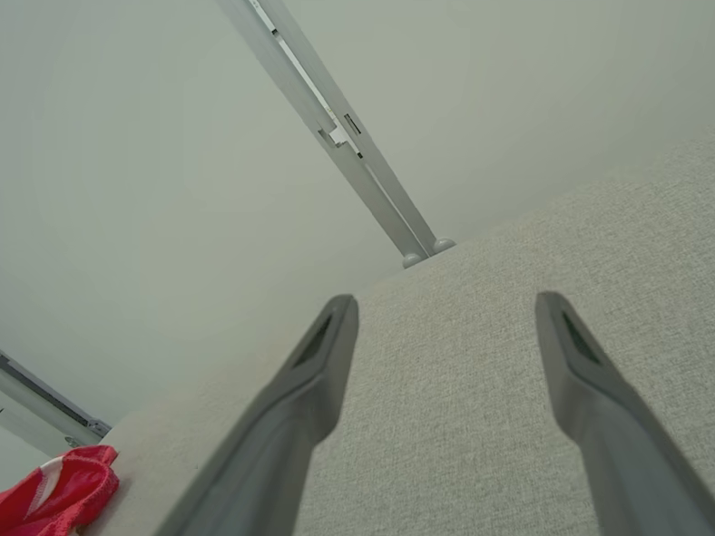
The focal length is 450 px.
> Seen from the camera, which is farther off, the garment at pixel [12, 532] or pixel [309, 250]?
pixel [309, 250]
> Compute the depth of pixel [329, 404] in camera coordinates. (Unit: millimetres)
88 mm
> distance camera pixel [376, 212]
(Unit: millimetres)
801 mm
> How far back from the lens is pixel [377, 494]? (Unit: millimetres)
262 mm
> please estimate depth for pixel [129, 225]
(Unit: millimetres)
923 mm
